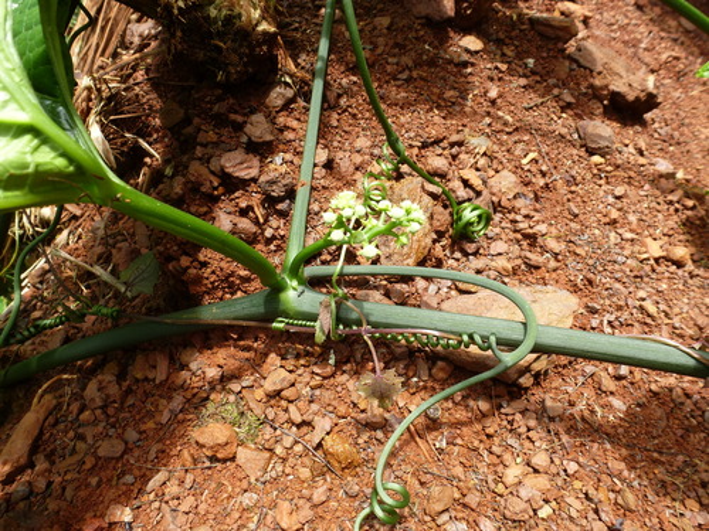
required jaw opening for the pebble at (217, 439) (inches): 0.6
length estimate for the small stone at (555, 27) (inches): 1.0
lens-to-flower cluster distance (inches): 7.1
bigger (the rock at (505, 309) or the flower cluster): rock
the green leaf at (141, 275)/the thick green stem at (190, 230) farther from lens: green leaf
